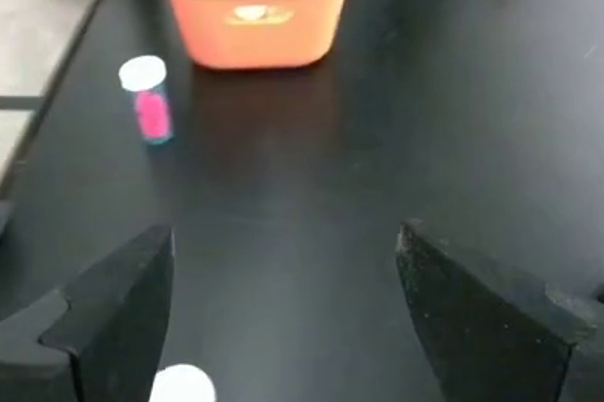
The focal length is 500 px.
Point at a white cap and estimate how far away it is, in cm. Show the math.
Position in the image: (144, 70)
Edges: (119, 73), (166, 73)
Span in pixels = 166 - 119 = 47 px
True span ~ 3.1 cm
Distance from the camera = focal length * true span / span in pixels = 500 * 3.1 / 47 = 33.0 cm
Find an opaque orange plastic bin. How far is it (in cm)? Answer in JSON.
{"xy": [268, 28], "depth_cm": 38.0}
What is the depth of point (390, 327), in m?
0.269
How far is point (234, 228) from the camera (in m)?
0.319
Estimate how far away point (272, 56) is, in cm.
40.3
